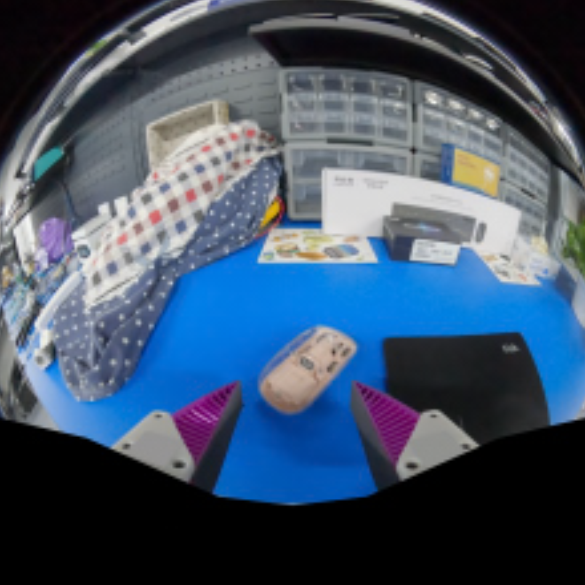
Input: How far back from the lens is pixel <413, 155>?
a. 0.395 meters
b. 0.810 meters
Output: a
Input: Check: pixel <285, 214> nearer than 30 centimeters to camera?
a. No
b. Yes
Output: a
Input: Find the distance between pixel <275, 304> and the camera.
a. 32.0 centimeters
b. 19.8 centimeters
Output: a
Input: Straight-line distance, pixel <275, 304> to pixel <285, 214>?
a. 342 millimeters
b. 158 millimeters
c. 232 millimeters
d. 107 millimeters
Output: a
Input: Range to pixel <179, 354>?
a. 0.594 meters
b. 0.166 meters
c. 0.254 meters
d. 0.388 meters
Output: c
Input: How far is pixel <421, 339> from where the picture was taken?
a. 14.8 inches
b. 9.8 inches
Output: b
